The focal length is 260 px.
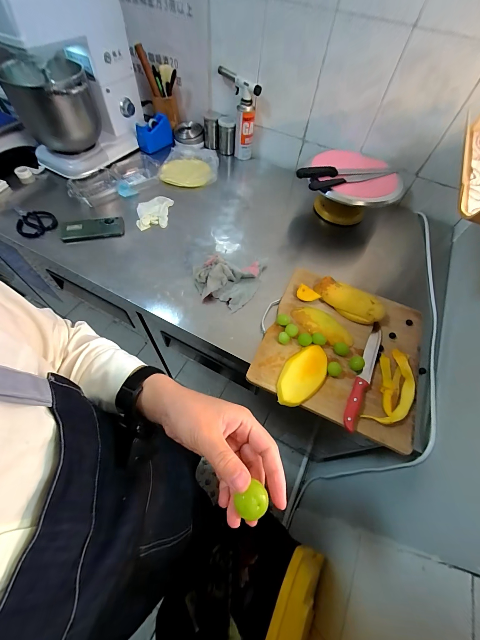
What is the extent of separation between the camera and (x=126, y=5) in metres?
0.796

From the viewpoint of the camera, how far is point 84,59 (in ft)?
2.466

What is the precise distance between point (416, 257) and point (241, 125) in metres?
0.824

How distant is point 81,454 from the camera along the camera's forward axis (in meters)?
0.220

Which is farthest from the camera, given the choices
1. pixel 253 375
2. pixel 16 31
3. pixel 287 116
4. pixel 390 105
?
pixel 287 116

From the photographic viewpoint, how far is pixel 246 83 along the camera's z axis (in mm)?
815

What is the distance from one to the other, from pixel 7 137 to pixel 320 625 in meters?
1.581

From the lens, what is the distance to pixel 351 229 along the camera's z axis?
85.6cm

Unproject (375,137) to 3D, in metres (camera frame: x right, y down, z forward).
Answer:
(0.431, -0.582, 0.818)

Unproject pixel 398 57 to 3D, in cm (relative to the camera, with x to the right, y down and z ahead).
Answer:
(41.1, -67.8, 66.4)

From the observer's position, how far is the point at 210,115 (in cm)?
96.3

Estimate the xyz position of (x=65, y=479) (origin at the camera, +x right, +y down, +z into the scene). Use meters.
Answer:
(-0.134, 0.122, 0.197)

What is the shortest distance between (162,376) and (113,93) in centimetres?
103.5

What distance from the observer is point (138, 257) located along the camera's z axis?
0.734 metres

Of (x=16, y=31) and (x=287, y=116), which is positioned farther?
(x=287, y=116)

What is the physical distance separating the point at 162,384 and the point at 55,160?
975 mm

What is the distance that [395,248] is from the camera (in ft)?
3.432

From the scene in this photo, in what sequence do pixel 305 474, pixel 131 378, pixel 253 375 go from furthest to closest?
pixel 305 474 → pixel 253 375 → pixel 131 378

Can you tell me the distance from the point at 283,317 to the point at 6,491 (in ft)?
1.710

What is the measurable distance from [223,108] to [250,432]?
44.07 inches

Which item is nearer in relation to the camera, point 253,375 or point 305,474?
point 253,375

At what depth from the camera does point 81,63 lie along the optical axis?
765 millimetres
